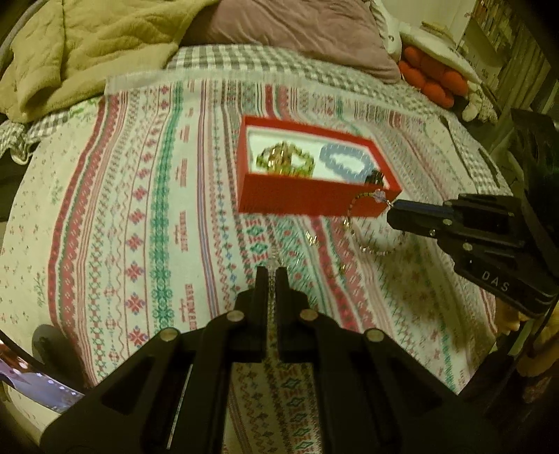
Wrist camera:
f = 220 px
how far away is pixel <388, 105> from pixel <102, 210>
I need it in m. Use a full sentence.
Answer:
Going straight from pixel <102, 210> to pixel <388, 105> covers 0.603 metres.
Let me know the depth of pixel <212, 304>. I need it in m. Use a full sentence.
Answer:
Relative to the camera, pixel <212, 304> sits at a depth of 0.162 metres.
How far is pixel <316, 234> located from pixel <345, 150>? I need it in m. Use a full sentence.
Answer:
A straight line from pixel <316, 234> to pixel <345, 150> would be 0.113 metres long.
What's the distance between pixel <212, 304> and pixel <263, 89>? I need it in m. Use a full sentence.
Answer:
As the crow flies, pixel <212, 304> to pixel <263, 89> is 0.344 metres.
I want the one farther from the camera, pixel <345, 150> or pixel <388, 105>. Use a full sentence.
Answer:
Between pixel <345, 150> and pixel <388, 105>, the one lying at greater depth is pixel <388, 105>.
Estimate depth: pixel <102, 210>. I need it in m. Use a full sentence.
Answer:
The photo places pixel <102, 210> at a depth of 0.186 metres.
How much distance separates the camera from pixel <100, 305>? I need it in m. Use a full sentence.
Answer:
The photo places pixel <100, 305> at a depth of 0.138 metres.
